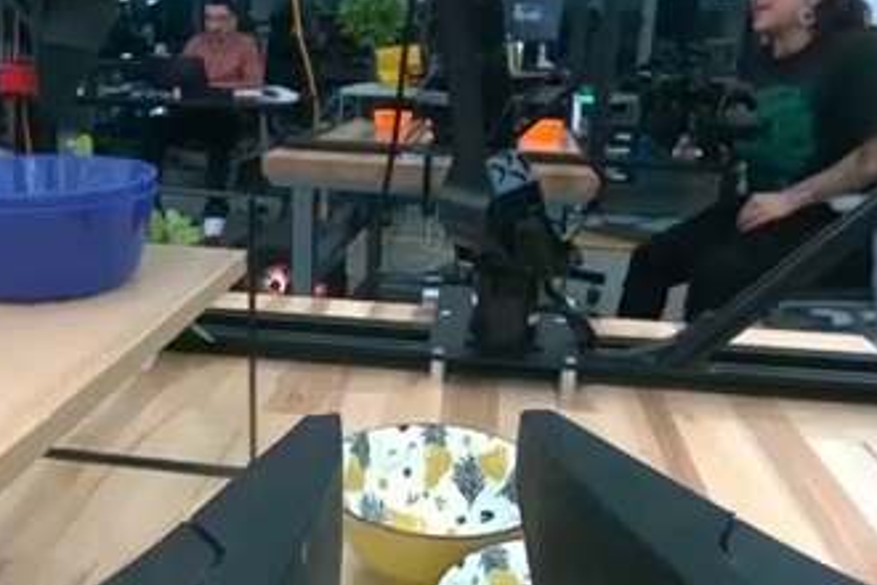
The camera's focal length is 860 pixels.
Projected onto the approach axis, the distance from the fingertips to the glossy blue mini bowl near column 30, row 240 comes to 10.8 inches.
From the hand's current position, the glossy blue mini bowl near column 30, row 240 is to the left.
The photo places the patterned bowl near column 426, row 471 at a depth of 19.6 inches.
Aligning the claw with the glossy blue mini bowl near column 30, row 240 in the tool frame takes 6.2 inches left and 1.9 inches down.
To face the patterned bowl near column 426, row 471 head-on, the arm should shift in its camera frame down.
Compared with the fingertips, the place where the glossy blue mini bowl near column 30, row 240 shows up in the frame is higher.
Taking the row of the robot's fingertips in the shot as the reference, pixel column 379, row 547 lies below it.
